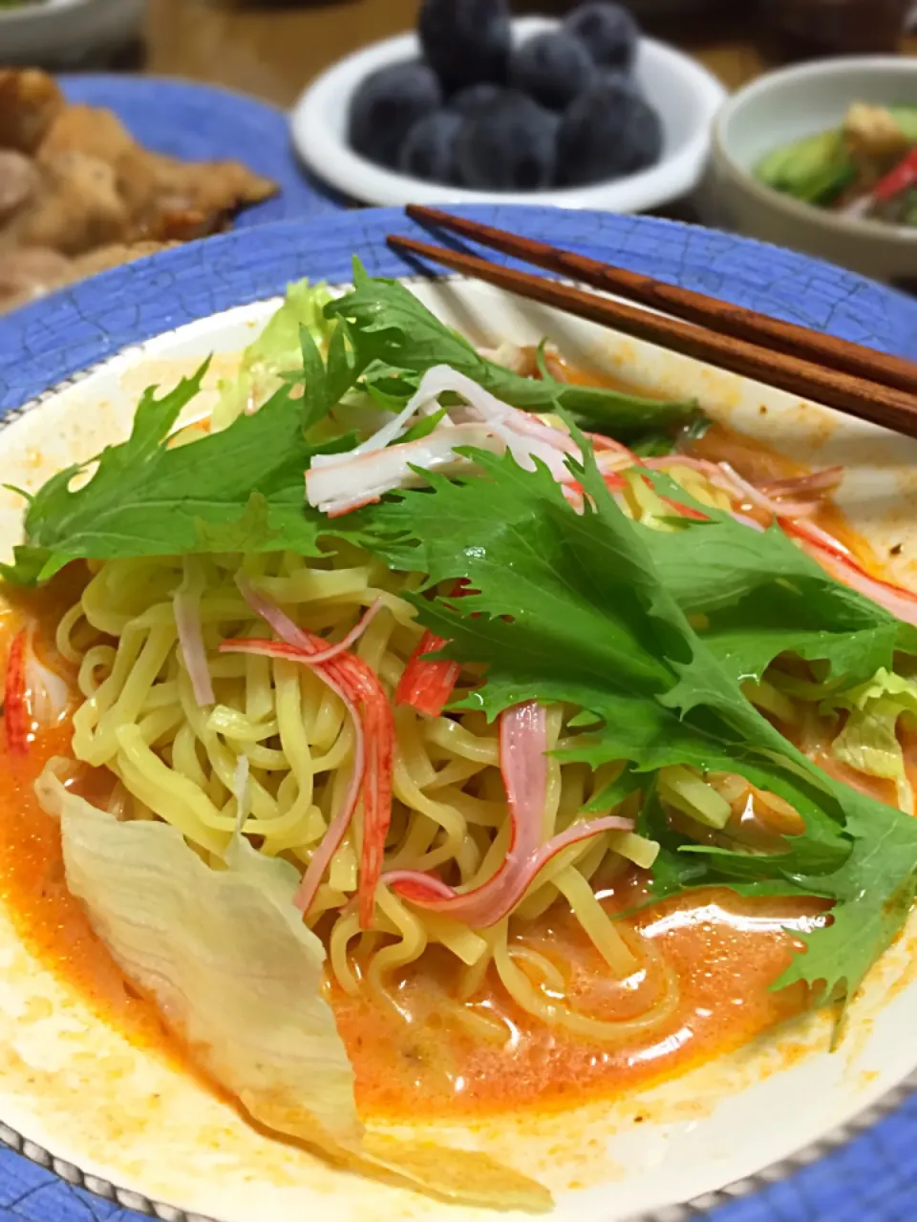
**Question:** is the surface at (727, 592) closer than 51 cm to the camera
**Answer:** Yes.

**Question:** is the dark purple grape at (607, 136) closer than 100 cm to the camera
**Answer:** Yes.

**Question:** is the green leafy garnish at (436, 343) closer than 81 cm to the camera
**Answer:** Yes.

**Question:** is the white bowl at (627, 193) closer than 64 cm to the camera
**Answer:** Yes.

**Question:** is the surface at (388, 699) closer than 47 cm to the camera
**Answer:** Yes.

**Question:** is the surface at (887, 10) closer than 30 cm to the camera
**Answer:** No.

